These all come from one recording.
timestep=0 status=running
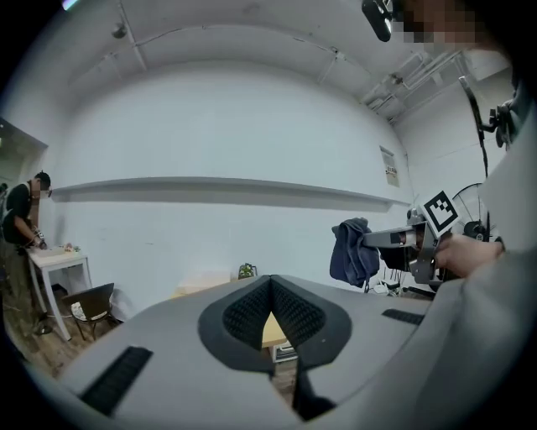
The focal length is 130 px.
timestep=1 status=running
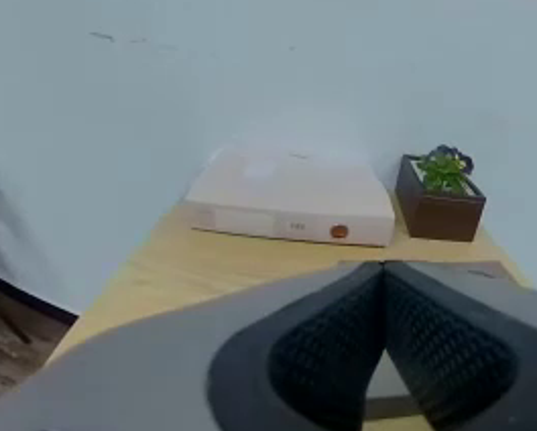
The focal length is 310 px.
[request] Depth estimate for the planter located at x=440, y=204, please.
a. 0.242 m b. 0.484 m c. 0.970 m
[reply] b
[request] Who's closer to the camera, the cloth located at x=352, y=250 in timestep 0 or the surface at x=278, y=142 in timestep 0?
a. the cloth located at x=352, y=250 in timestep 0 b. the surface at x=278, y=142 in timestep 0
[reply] a
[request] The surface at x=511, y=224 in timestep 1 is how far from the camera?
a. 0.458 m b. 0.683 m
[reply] b
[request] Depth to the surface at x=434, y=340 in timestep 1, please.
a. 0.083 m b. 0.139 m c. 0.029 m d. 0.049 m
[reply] a
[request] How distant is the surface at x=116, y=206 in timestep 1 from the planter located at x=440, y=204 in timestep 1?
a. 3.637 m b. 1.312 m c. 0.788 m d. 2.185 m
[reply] c
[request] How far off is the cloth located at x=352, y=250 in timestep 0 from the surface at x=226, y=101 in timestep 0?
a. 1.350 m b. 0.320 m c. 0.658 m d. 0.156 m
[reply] a
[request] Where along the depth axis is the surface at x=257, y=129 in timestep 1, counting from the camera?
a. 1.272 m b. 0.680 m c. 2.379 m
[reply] b
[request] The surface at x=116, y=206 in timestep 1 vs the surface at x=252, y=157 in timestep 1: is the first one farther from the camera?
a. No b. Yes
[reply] b
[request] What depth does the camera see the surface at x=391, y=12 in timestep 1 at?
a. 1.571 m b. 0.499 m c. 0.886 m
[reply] b
